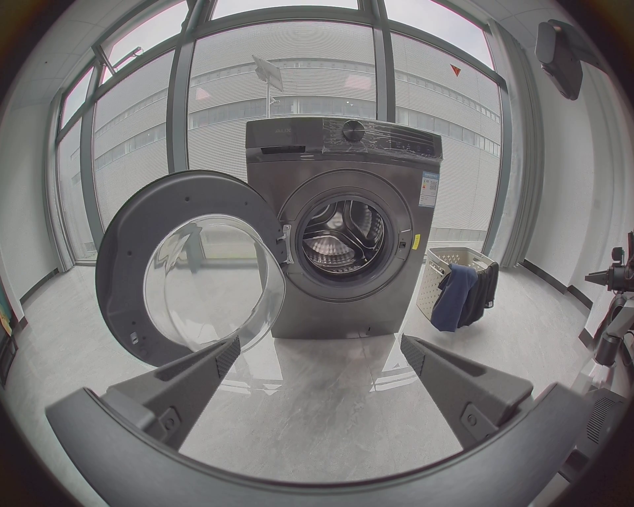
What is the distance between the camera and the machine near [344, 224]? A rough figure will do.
Roughly 56 centimetres
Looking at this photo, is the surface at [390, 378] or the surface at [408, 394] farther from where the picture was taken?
The surface at [390, 378]
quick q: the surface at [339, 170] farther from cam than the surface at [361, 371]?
No
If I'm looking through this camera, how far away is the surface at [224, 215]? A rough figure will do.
Roughly 31 centimetres
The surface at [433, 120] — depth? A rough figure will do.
Roughly 98 centimetres
